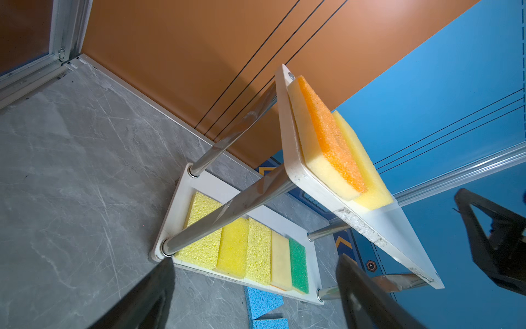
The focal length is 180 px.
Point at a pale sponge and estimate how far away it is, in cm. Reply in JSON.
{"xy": [329, 161], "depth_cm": 13.4}
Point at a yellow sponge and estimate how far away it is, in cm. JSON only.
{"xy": [258, 246], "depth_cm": 43.5}
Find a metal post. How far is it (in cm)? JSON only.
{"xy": [274, 184], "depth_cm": 17.1}
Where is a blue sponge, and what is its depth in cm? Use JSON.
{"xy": [262, 300], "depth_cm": 45.1}
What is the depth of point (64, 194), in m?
0.30
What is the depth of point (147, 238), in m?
0.35
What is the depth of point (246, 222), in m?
0.44
